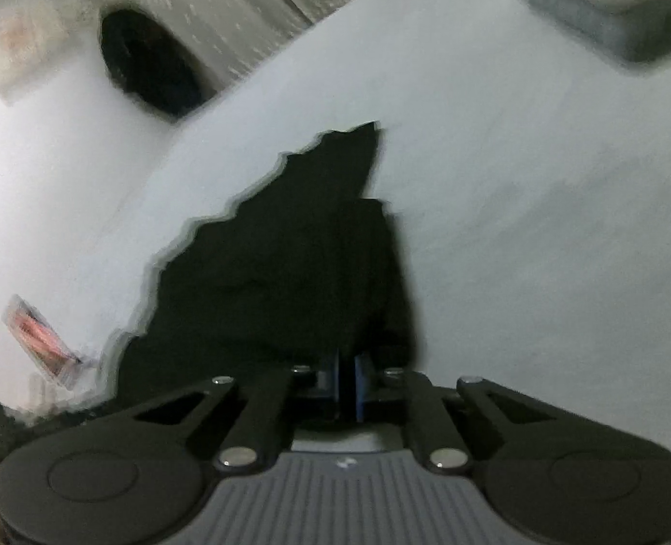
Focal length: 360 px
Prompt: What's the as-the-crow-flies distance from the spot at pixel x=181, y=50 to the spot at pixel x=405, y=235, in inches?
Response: 105.2 inches

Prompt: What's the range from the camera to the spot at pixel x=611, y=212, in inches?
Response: 4.8 inches

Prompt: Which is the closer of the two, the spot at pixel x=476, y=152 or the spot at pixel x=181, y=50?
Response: The spot at pixel x=476, y=152

